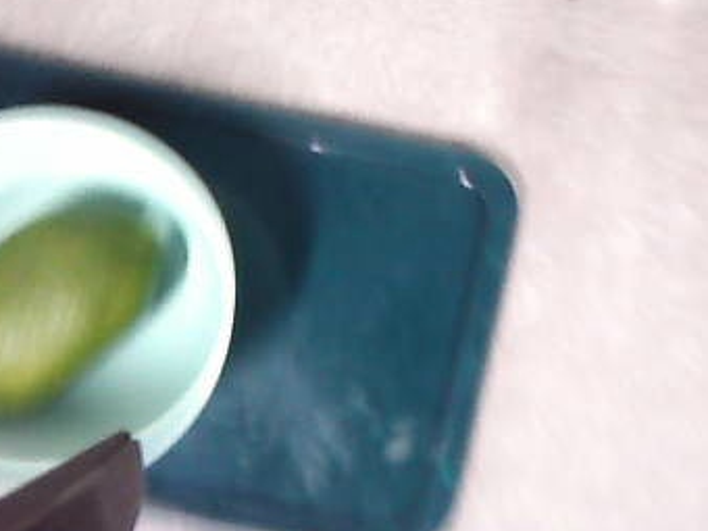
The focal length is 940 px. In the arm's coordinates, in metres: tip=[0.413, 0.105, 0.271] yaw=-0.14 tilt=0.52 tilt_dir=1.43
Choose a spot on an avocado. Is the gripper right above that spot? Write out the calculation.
Avocado: at (51, 298)
Spot straight below the gripper: (463, 402)
Error right in the picture: about -0.133 m
Error up in the picture: about 0.033 m
Picture right, in the arm's axes = (cos(yaw), sin(yaw)) = (cos(-0.14), sin(-0.14)) = (0.990, -0.140)
Picture up, in the arm's axes = (-sin(yaw), cos(yaw)) = (0.140, 0.990)
Move = error right * picture right + error up * picture up = -0.133 * (0.990, -0.140) + 0.033 * (0.140, 0.990) = (-0.127, 0.051) m
Target = tip + move = (0.413, 0.105) + (-0.127, 0.051) = (0.286, 0.156) m
Length of the move = sqrt((-0.127)^2 + 0.051^2) = 0.137 m
Lined up (within 0.02 m)? 0.137 >= 0.02, so no
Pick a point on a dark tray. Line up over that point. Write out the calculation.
Dark tray: at (371, 238)
Spot straight below the gripper: (463, 402)
Error right in the picture: about -0.036 m
Error up in the picture: about 0.062 m
Picture right, in the arm's axes = (cos(yaw), sin(yaw)) = (cos(-0.14), sin(-0.14)) = (0.990, -0.140)
Picture up, in the arm's axes = (-sin(yaw), cos(yaw)) = (0.140, 0.990)
Move = error right * picture right + error up * picture up = -0.036 * (0.990, -0.140) + 0.062 * (0.140, 0.990) = (-0.027, 0.066) m
Target = tip + move = (0.413, 0.105) + (-0.027, 0.066) = (0.386, 0.171) m
Length of the move = sqrt((-0.027)^2 + 0.066^2) = 0.071 m
Already lined up (within 0.02 m)? 0.071 >= 0.02, so no
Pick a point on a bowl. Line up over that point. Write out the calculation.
Bowl: at (9, 165)
Spot straight below the gripper: (463, 402)
Error right in the picture: about -0.150 m
Error up in the picture: about 0.076 m
Picture right, in the arm's axes = (cos(yaw), sin(yaw)) = (cos(-0.14), sin(-0.14)) = (0.990, -0.140)
Picture up, in the arm's axes = (-sin(yaw), cos(yaw)) = (0.140, 0.990)
Move = error right * picture right + error up * picture up = -0.150 * (0.990, -0.140) + 0.076 * (0.140, 0.990) = (-0.138, 0.096) m
Target = tip + move = (0.413, 0.105) + (-0.138, 0.096) = (0.275, 0.201) m
Length of the move = sqrt((-0.138)^2 + 0.096^2) = 0.168 m
Already lined up (within 0.02 m)? 0.168 >= 0.02, so no
